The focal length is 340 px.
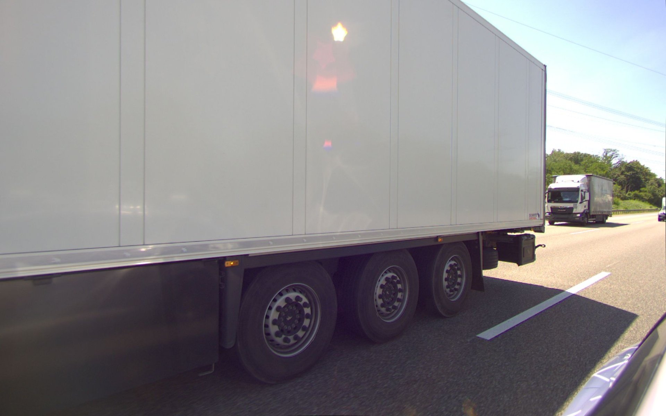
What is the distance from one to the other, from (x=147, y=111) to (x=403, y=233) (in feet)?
8.94

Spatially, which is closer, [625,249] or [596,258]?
[596,258]

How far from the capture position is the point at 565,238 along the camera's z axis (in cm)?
1479

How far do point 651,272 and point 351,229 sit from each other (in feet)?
25.9

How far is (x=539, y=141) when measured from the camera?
20.3ft

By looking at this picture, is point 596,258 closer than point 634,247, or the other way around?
point 596,258

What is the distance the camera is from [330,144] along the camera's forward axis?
3.05 meters

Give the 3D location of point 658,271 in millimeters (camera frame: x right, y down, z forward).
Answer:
(7254, 1430, 7578)

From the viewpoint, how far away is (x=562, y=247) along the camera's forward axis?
1178 cm

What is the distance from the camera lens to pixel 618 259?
364 inches

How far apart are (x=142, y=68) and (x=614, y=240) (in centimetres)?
1776

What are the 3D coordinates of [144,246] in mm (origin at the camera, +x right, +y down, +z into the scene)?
(-1048, 232, 1962)

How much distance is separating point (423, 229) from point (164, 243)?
269cm

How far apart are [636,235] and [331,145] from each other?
64.3ft

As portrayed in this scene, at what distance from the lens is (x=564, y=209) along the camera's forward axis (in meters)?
25.2

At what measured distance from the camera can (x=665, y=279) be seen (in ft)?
22.2

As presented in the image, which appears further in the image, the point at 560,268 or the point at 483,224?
the point at 560,268

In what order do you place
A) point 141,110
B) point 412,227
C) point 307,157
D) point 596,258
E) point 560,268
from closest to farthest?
point 141,110 < point 307,157 < point 412,227 < point 560,268 < point 596,258

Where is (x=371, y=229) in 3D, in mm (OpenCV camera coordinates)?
(418, 235, 3334)

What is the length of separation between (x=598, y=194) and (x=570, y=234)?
12616 millimetres

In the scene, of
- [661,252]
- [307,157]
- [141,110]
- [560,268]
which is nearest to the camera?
[141,110]

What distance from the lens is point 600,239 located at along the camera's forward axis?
14.5m

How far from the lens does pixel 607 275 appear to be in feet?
23.5
